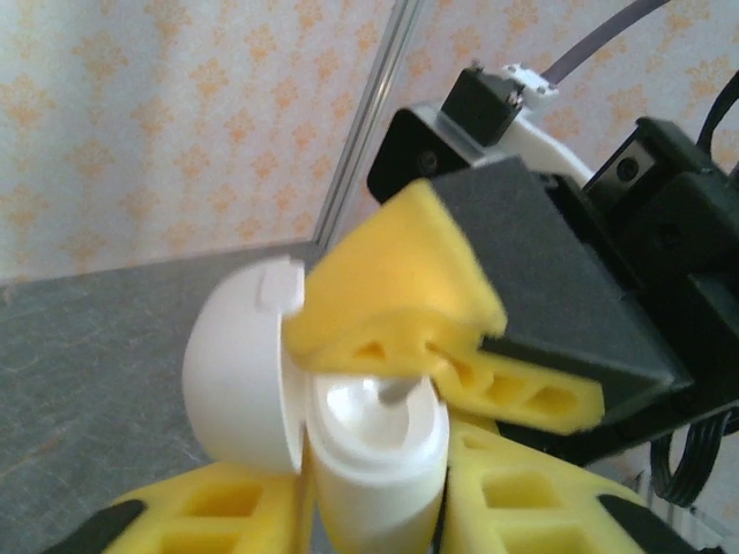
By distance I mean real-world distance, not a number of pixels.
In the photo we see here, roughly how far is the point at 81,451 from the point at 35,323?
0.190 metres

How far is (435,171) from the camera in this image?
0.158m

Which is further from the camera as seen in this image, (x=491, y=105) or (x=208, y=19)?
(x=208, y=19)

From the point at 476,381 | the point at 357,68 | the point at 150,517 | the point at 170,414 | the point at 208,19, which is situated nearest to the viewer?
the point at 150,517

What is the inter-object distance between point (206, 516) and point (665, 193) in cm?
11.0

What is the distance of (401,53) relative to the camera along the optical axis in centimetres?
82.9

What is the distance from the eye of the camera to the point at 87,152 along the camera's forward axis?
55.6 cm

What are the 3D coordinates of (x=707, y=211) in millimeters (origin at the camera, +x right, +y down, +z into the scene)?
(70, -14, 92)

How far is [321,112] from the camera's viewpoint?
818 millimetres

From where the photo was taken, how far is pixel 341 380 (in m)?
0.077

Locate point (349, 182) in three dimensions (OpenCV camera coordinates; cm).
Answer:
(-3.0, -19.7, 93.9)

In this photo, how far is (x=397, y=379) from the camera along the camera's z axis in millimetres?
79

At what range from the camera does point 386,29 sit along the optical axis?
819 millimetres

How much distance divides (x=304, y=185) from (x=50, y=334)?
51.2cm

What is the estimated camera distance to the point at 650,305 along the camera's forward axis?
0.325 feet

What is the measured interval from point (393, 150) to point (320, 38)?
0.655 meters

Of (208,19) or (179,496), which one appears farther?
(208,19)

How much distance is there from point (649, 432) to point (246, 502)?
8.7 centimetres

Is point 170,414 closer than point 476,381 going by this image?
No

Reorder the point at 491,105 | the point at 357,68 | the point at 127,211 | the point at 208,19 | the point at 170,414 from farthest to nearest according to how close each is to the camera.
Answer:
the point at 357,68 → the point at 127,211 → the point at 208,19 → the point at 170,414 → the point at 491,105

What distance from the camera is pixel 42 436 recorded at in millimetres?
412

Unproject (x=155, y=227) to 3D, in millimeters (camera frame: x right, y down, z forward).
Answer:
(-317, -76, 687)

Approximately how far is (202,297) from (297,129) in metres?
0.338
